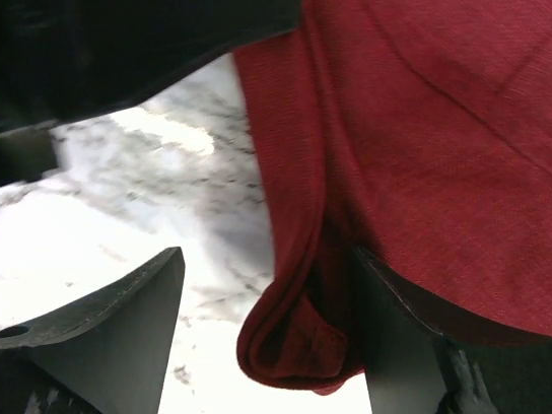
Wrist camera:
[request] Is point [271, 88] less than 10 cm away from where the picture was taken? Write 1 for yes and 0 for no.
[reply] 0
[request] Tell me the distance from the camera to point [424, 249]. I need it in cm.
[reply] About 16.3 cm
[request] Range to point [53, 23] (cm)?
[reply] About 6.1 cm
[request] What's the distance from my viewpoint to point [253, 150] (cm)?
[reply] About 15.7 cm
[request] How far is point [254, 3] from where the picture was taken (cm)?
[reply] About 10.5 cm
[request] Not the pixel distance, the real one: how far is point [511, 61] from point [271, 88] (cm)?
[reply] About 8.3 cm
